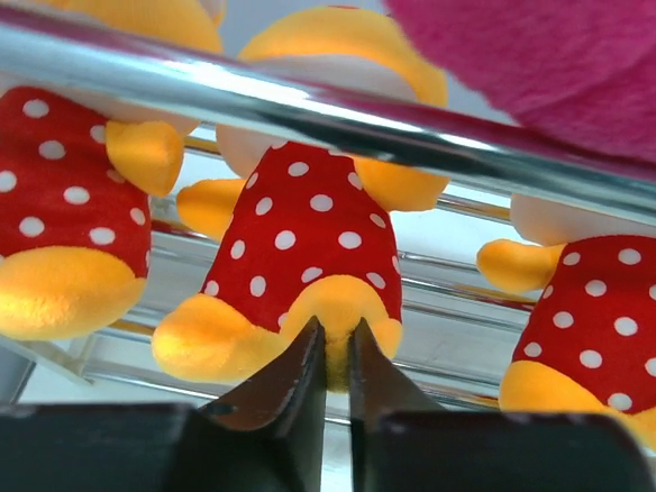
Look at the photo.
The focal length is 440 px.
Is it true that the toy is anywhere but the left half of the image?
No
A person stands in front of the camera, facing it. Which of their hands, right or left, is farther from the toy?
Left
